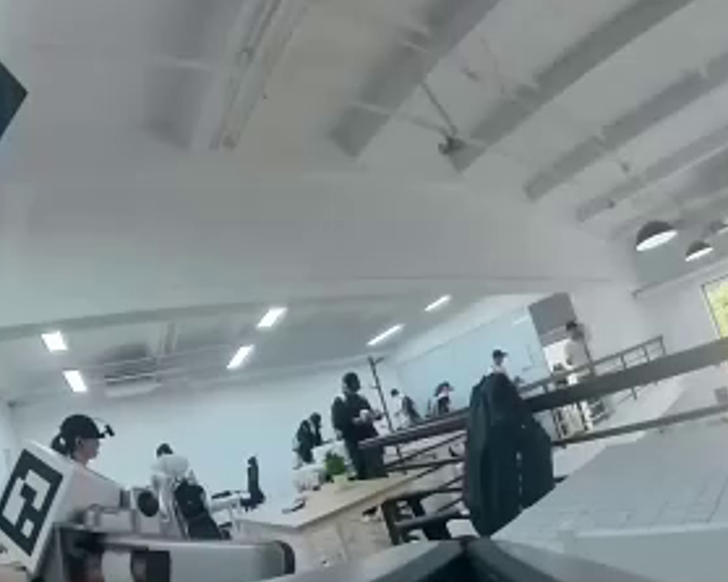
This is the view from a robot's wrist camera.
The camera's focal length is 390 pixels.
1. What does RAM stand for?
Random access memory
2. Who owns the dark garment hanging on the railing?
I can't tell from the photo who owns it.
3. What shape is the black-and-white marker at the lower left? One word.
Square
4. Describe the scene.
This is a tilted view of a bright, white-walled workspace with a beamed ceiling and several lights. People are standing or sitting around the room, near desks and chairs. A dark garment hangs over a railing, and part of some equipment with a black-and-white marker shows at the lower left.
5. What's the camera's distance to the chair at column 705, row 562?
Around 0.33 m.
